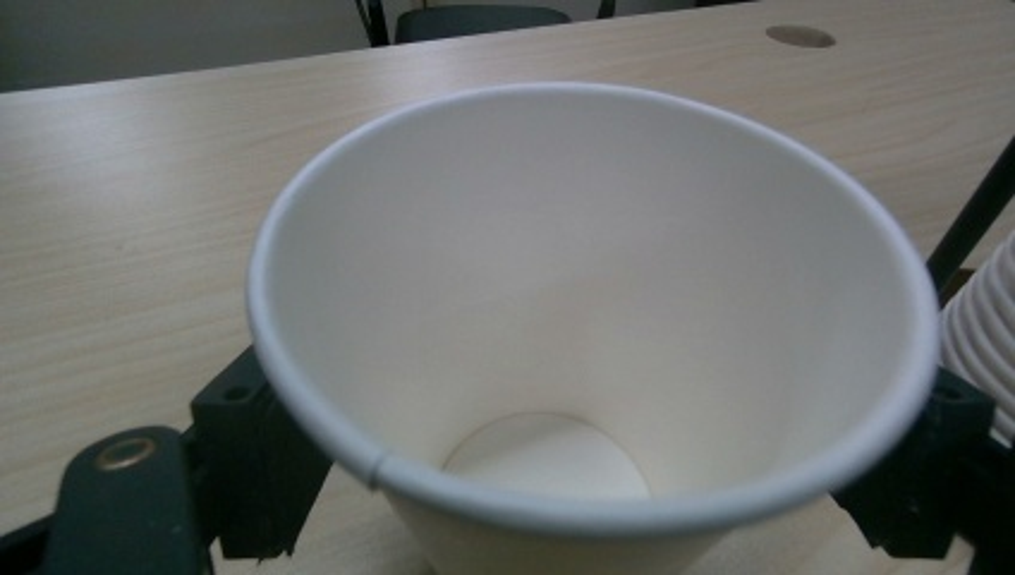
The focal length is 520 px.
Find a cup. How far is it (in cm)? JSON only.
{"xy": [599, 312], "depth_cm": 10.5}
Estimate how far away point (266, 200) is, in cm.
22.2
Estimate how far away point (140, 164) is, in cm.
24.2
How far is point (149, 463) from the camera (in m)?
0.06
